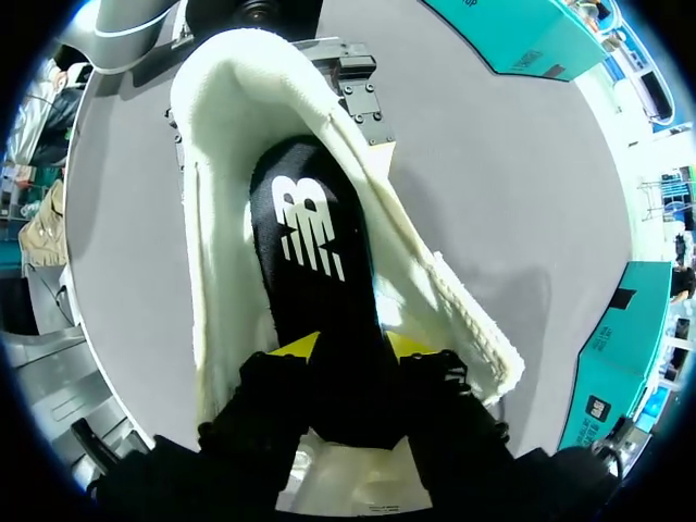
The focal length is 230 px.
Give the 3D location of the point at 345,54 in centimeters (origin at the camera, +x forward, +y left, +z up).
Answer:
(9.9, 0.4, 11.5)

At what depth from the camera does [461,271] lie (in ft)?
0.544

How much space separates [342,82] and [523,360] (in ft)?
0.967

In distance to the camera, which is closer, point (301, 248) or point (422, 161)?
point (301, 248)

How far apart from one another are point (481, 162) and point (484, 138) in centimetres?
2.8

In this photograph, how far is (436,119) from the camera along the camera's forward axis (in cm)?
16.6

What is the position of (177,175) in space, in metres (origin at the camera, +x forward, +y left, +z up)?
(0.146, 0.149, 0.063)

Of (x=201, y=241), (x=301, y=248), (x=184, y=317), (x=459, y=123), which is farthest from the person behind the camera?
(x=459, y=123)

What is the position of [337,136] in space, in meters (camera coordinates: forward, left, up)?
(0.066, 0.005, 0.036)

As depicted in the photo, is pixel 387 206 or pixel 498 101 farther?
pixel 498 101

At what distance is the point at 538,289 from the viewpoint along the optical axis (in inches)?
6.86

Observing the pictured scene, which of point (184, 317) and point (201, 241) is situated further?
point (184, 317)

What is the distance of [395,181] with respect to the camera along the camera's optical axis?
162 millimetres

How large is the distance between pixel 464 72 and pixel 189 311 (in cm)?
34.9

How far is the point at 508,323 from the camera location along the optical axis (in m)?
0.170

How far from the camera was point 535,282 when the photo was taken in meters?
0.174

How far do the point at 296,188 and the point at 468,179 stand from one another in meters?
0.138

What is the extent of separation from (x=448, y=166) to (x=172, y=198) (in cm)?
23.0

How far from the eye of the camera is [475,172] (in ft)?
0.551

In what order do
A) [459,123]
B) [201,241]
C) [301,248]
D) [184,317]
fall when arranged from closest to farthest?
[201,241] < [301,248] < [184,317] < [459,123]

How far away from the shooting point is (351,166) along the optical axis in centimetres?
7.2

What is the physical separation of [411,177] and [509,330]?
166mm

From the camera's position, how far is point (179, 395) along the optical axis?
0.144m
